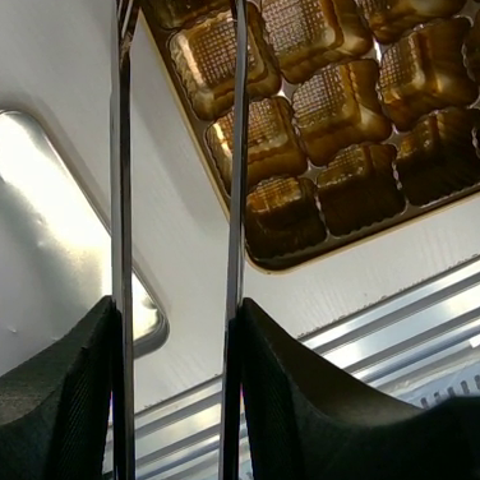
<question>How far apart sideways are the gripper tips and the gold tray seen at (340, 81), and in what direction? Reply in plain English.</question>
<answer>The left-right offset of the gold tray seen at (340, 81) with respect to the end effector is 0.080 meters to the right.</answer>
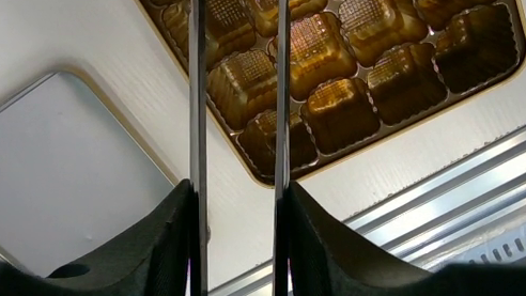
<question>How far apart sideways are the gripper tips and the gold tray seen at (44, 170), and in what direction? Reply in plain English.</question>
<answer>The left-right offset of the gold tray seen at (44, 170) with respect to the end effector is 0.156 meters to the left.</answer>
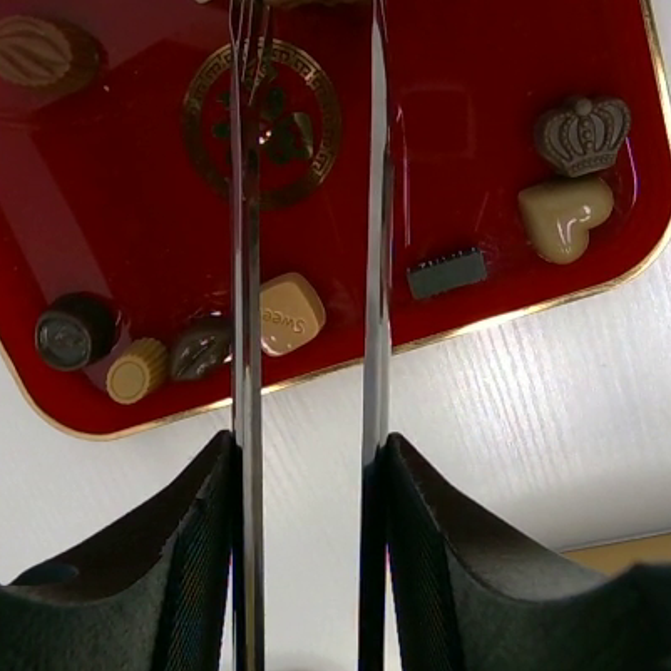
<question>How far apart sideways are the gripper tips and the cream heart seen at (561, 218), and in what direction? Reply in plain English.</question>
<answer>The left-right offset of the cream heart seen at (561, 218) with respect to the end effector is 0.079 meters to the right.</answer>
